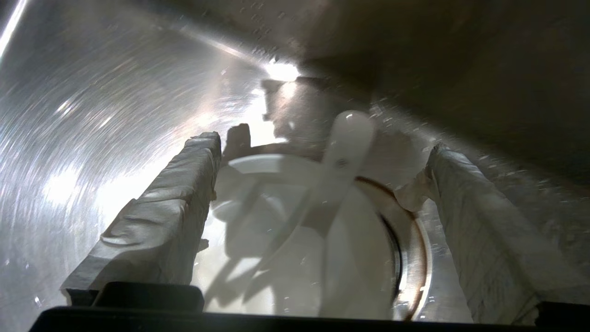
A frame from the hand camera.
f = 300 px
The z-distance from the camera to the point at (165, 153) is 215mm.
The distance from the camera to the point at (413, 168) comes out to 219mm.
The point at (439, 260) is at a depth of 206mm.
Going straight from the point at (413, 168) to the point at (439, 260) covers 67mm.
